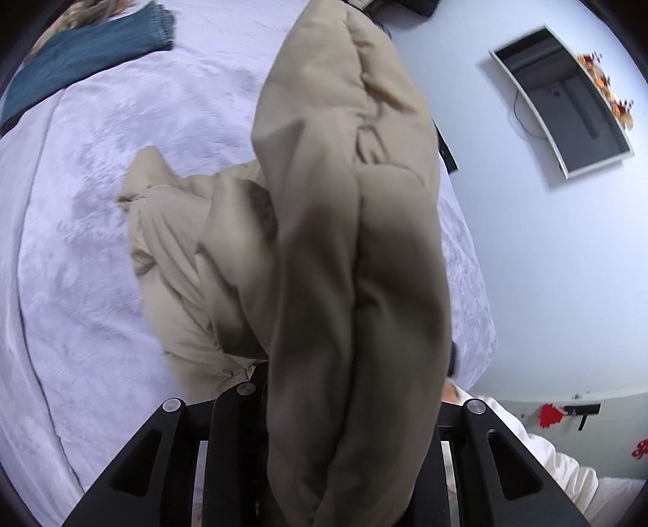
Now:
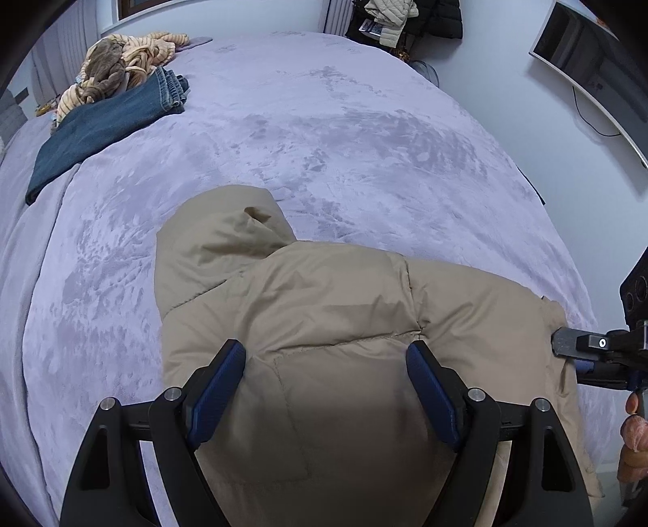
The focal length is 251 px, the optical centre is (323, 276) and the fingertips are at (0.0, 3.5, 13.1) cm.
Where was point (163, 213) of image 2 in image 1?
[178, 141]
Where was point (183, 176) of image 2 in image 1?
[190, 114]
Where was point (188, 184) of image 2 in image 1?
[196, 121]
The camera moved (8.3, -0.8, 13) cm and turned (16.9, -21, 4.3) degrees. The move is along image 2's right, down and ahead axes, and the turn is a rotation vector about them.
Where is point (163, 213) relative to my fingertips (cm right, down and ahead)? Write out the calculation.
Match in image 1: (178, 141)
Lens distortion: too large to triangulate
Estimated depth ≈ 23.3 cm
Right of the camera ≈ -17.9 cm
Down from the camera ≈ -7.0 cm
From the fingertips = (right, down, depth) − fingertips = (-17.9, -7.0, 23.3) − (0.0, 3.5, 13.1) = (-17.9, -10.5, 10.2) cm
Would the fingertips close on that exact spot? no
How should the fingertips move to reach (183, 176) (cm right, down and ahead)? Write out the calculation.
Match in image 1: (190, 114)
Lens distortion: too large to triangulate
Estimated depth ≈ 25.9 cm
Right of the camera ≈ -17.5 cm
Down from the camera ≈ -12.3 cm
From the fingertips = (right, down, depth) − fingertips = (-17.5, -12.3, 25.9) − (0.0, 3.5, 13.1) = (-17.5, -15.8, 12.8) cm
Would the fingertips close on that exact spot? no
